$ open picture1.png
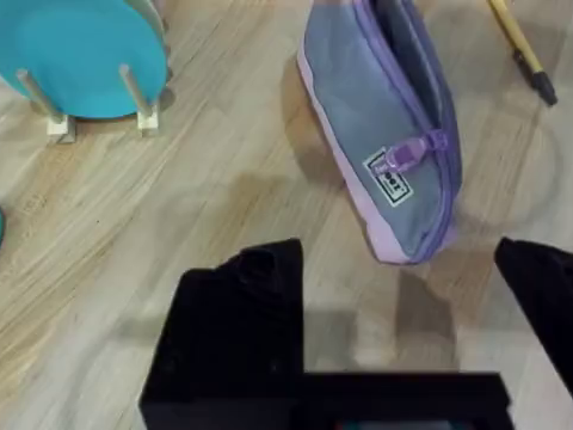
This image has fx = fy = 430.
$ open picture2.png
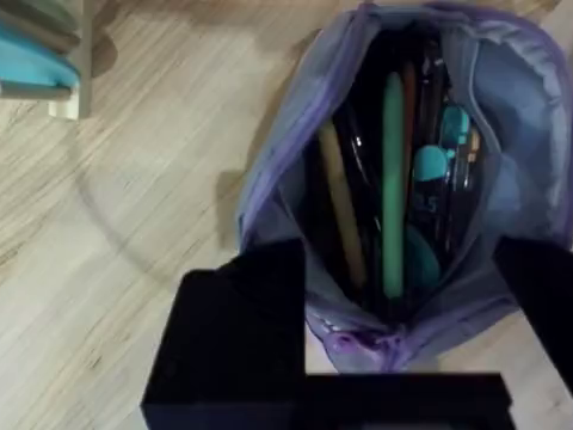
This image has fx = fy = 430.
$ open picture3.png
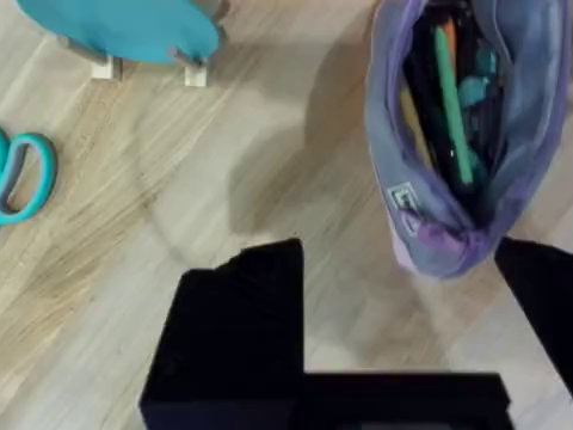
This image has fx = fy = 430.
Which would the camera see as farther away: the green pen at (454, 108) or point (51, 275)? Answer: Point (51, 275).
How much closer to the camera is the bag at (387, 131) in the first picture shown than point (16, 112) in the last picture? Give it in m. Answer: 0.056 meters.
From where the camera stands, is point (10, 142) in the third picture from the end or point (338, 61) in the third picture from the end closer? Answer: Point (338, 61) in the third picture from the end.
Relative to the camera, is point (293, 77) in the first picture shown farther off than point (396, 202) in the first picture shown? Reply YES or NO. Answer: YES.
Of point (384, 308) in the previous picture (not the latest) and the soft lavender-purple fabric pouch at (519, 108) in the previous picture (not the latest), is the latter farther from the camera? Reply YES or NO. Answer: NO.
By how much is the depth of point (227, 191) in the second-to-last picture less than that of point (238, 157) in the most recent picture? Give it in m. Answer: 0.081 meters.
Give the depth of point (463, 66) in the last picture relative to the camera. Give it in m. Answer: 0.313 meters.
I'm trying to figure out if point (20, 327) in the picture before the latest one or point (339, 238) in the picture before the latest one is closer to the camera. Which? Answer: Point (339, 238) in the picture before the latest one.
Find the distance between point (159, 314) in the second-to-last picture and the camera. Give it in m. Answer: 0.285 meters.
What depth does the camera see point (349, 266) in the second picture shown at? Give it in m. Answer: 0.238 meters.
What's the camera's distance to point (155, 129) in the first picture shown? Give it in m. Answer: 0.353 meters.
